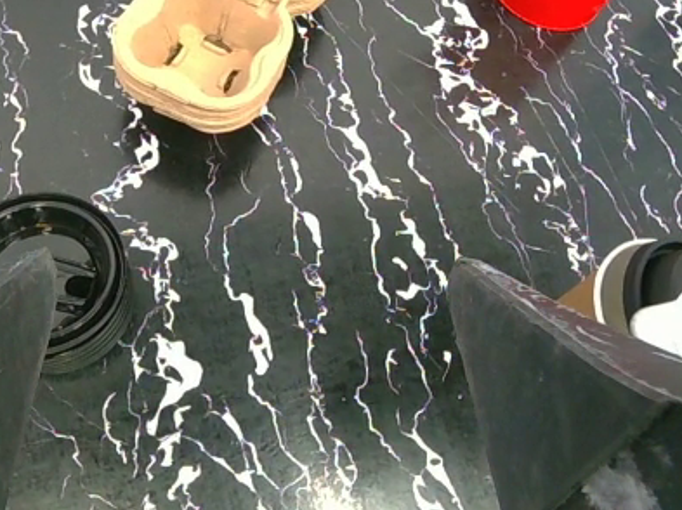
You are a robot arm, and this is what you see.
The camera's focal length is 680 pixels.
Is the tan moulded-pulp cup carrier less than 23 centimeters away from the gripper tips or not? No.
